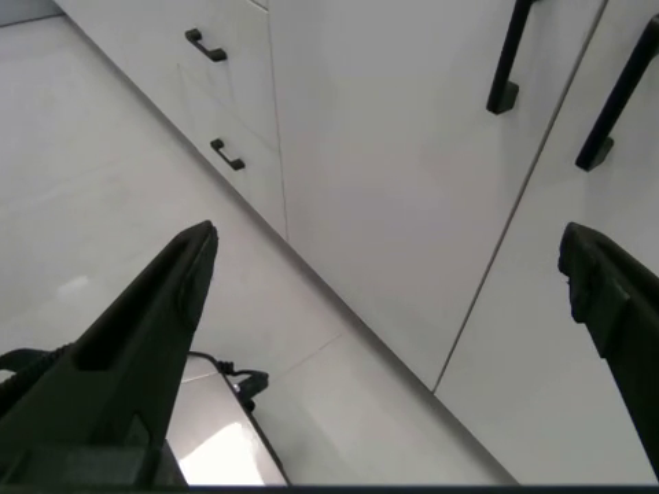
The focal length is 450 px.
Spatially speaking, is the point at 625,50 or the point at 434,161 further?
the point at 434,161

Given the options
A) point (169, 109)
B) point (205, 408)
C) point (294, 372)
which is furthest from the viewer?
point (169, 109)

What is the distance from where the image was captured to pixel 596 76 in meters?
0.27

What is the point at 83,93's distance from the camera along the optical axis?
1389 mm

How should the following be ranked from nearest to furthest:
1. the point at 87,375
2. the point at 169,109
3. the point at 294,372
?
the point at 87,375 < the point at 294,372 < the point at 169,109

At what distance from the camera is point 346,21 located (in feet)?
1.50

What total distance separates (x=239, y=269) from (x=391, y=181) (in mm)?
530

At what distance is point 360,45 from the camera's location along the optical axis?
0.46 metres

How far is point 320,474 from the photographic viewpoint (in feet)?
2.32

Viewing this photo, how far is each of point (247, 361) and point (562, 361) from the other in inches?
22.70

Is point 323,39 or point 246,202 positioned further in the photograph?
point 246,202

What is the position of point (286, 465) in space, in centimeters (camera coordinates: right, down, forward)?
(-6.9, 35.2, 71.9)

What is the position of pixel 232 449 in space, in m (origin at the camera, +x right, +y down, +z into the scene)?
(-0.113, 0.238, 0.529)

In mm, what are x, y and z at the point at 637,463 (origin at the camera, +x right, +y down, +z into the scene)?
(278, 196, 380)

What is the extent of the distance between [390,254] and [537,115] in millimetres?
311

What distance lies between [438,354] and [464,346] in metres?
0.08

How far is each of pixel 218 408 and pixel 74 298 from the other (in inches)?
21.91

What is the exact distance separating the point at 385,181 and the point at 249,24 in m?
0.31

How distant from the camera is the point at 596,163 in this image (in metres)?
0.28

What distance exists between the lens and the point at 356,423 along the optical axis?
0.75 meters

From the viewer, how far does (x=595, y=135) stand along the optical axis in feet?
0.84

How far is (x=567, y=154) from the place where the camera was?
305 millimetres

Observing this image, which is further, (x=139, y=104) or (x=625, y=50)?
(x=139, y=104)
